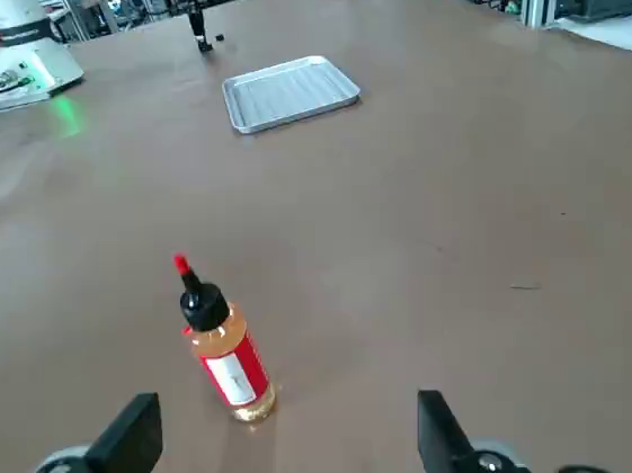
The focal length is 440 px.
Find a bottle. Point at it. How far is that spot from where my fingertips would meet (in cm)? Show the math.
Where the fingertips would meet: pixel (293, 393), depth ≈ 15.6 cm
Bottle: pixel (216, 333), depth ≈ 23.2 cm
Ahead = object depth - fingertip depth = 23.2 - 15.6 = 7.6 cm
Right of the fingertips ≈ -4.5 cm
Down from the fingertips ≈ -0.5 cm
Distance = √(ahead² + right² + down²) = √(7.6² + (-4.5)² + (-0.5)²) = 8.8 cm
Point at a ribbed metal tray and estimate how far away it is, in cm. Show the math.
Pixel: (291, 91)
Edges: (227, 109), (345, 75)
Size in pixels = √((345 - 227)² + (109 - 75)²) = 123 px
True size ≈ 20.1 cm
Distance from the camera = focal length × true size / size in pixels = 440 × 20.1 / 123 = 71.9 cm
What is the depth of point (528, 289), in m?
0.32
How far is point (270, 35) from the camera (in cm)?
109.3
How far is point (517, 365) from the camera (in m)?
0.27
